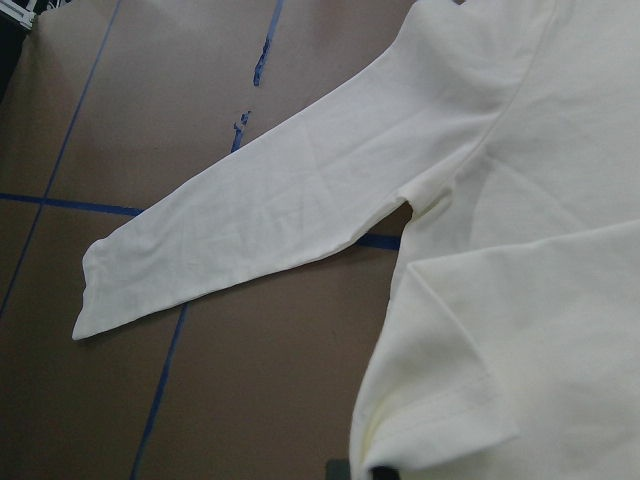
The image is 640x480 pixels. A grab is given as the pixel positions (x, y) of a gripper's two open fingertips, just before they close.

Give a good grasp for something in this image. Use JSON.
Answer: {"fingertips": [[385, 193], [403, 226]]}

